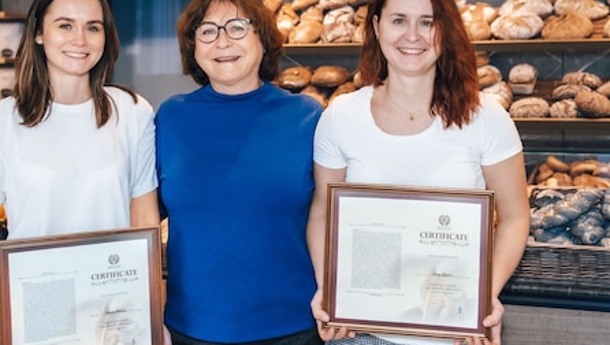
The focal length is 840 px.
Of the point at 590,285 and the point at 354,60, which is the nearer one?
the point at 590,285

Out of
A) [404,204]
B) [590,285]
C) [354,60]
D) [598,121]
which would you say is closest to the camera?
[404,204]

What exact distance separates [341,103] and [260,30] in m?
0.25

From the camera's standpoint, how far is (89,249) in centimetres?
170

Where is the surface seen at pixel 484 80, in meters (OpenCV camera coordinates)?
(1.04, -0.53, 4.89)

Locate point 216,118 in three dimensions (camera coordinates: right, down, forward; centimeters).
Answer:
(-20, -12, 188)

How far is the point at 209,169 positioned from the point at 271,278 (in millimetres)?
274

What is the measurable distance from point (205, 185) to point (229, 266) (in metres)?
0.18

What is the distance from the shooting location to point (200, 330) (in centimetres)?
183

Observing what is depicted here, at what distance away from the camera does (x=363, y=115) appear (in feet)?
5.87

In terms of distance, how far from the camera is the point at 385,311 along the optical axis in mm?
1725

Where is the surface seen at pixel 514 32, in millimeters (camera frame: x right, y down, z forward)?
(1184, -792, 4784)

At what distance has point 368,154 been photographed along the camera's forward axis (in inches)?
69.7

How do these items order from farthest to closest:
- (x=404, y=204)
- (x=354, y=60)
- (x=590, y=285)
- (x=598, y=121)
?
1. (x=354, y=60)
2. (x=598, y=121)
3. (x=590, y=285)
4. (x=404, y=204)

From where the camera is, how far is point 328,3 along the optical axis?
5.20 m

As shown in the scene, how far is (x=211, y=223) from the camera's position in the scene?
1.82 meters

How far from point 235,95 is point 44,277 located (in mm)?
578

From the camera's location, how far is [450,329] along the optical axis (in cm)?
170

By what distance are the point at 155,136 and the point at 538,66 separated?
374cm

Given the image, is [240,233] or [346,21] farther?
[346,21]

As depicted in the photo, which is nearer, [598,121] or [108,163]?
[108,163]

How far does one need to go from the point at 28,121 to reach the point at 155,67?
4.74 meters

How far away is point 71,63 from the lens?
69.1 inches
